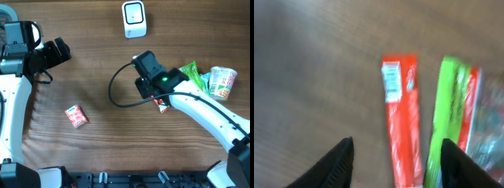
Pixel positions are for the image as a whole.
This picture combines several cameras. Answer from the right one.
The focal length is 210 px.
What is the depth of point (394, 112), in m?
0.202
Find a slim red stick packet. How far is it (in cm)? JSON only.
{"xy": [402, 116], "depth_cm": 20.3}
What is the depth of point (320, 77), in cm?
19.3
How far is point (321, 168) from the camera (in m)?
0.064
